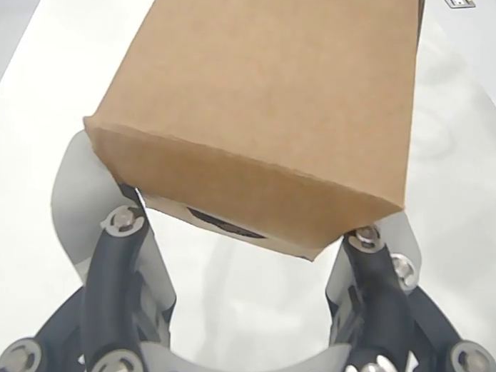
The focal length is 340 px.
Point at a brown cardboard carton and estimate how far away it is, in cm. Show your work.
Location: (269, 81)
Edges: (141, 26), (410, 135)
Apparent size = √((410 − 141)² + (135 − 26)²) = 290 px
Physical size ≈ 7.7 cm
Depth = focal length × physical size / apparent size = 340 × 7.7 / 290 = 9.0 cm
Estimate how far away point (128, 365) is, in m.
0.06
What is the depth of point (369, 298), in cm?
7.6
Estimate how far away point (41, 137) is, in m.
0.37
